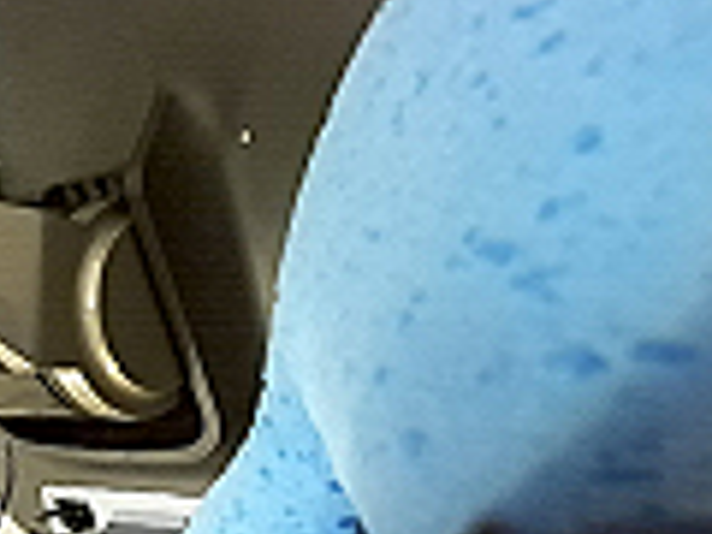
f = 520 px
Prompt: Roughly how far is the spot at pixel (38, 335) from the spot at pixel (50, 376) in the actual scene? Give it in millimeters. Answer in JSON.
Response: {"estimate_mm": 28}

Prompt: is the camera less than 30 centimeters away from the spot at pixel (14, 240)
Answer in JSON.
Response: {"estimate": true}

